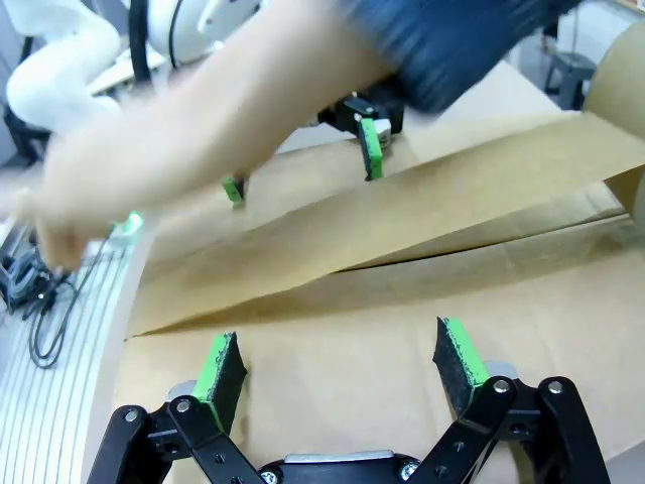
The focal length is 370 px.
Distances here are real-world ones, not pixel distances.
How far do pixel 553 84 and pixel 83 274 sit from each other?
242.0 centimetres

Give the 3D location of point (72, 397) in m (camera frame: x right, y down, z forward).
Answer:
(-0.349, 0.204, 0.382)

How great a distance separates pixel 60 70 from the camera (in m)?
0.364

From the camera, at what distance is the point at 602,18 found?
129.0 centimetres

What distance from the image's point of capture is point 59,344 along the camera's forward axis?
0.442m

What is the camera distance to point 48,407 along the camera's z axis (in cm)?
36.9

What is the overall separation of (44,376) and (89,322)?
0.120 m

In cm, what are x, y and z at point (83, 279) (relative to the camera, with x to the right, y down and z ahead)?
(-40.8, 5.3, 51.3)

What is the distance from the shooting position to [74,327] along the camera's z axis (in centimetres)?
45.9

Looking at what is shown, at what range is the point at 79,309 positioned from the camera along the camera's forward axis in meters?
0.478

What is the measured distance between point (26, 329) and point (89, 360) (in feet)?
0.688

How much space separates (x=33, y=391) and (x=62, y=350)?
3.47 inches

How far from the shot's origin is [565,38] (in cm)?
168.4

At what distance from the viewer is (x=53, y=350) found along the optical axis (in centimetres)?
43.8

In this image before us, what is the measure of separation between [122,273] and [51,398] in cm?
22.6

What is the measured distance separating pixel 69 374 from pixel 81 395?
0.047 meters

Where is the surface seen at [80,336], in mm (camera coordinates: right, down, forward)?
(-369, 131, 446)

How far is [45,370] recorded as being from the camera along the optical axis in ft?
1.364
